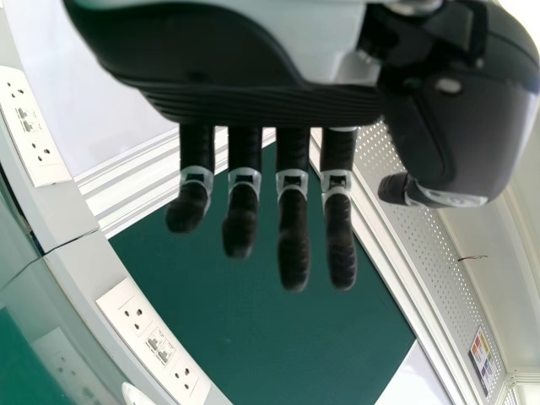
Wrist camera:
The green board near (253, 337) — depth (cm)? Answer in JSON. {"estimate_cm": 53.7}
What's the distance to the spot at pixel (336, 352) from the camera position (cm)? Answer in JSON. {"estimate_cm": 62.7}
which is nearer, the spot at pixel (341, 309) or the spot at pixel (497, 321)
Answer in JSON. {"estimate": "spot at pixel (341, 309)"}
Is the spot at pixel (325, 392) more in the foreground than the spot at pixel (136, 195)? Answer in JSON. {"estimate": false}
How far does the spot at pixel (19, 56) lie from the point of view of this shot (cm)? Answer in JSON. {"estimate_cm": 41.9}
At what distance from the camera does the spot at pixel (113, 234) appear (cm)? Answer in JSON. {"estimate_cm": 45.9}
